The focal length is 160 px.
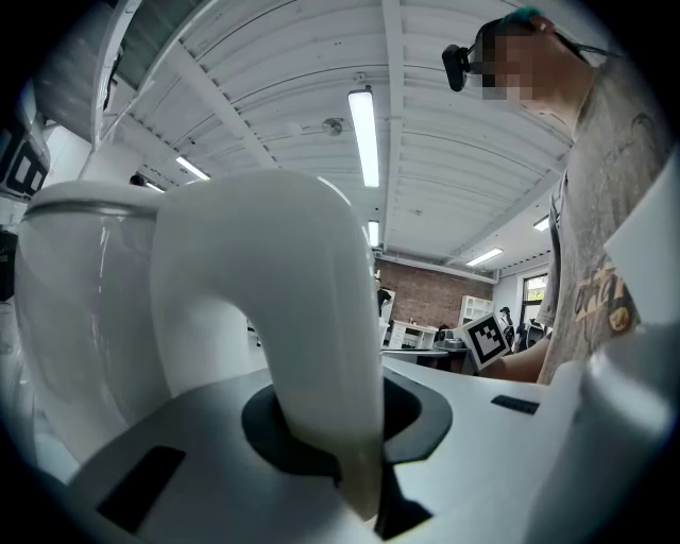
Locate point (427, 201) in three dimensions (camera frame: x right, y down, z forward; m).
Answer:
(1.454, -1.191, 2.357)

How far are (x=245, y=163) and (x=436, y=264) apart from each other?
17.407 ft

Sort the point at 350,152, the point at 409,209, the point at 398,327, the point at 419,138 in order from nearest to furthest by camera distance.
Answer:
the point at 419,138 < the point at 350,152 < the point at 409,209 < the point at 398,327

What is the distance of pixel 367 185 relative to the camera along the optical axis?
6.428 feet

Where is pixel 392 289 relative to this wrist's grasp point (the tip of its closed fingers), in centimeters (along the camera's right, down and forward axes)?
(155.1, 45.9, 454.3)

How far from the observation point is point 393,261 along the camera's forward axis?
4.706 m

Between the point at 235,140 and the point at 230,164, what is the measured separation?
3.276ft

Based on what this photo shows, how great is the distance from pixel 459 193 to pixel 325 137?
2033mm

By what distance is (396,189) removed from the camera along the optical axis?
2.335 metres

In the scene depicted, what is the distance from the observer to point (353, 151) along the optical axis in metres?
1.829

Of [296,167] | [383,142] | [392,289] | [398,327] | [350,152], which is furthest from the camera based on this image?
[392,289]

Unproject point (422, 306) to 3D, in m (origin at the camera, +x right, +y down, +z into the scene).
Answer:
(2.410, 1.006, 4.374)

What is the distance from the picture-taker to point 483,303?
3.722 m

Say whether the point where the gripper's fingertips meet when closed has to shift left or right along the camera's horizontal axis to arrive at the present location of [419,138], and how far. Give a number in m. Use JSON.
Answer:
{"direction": "right", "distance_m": 0.855}

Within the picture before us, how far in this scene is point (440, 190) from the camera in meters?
2.013

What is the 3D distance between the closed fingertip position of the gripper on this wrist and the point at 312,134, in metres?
2.417

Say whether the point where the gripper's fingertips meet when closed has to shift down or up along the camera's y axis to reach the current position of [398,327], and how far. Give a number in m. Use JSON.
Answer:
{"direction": "down", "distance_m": 1.413}

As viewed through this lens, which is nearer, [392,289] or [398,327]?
[398,327]

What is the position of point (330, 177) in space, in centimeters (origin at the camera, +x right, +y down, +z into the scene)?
(-16.3, -161.6, 249.9)

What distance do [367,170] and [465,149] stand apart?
117.1 centimetres

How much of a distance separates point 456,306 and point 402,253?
2308mm

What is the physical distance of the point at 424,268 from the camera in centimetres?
448.7

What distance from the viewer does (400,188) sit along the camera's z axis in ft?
7.521

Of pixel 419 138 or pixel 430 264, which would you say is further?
pixel 430 264

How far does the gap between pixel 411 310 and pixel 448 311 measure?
45.10 inches

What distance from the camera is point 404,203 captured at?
263.3 cm

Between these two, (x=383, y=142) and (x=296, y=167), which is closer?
(x=383, y=142)
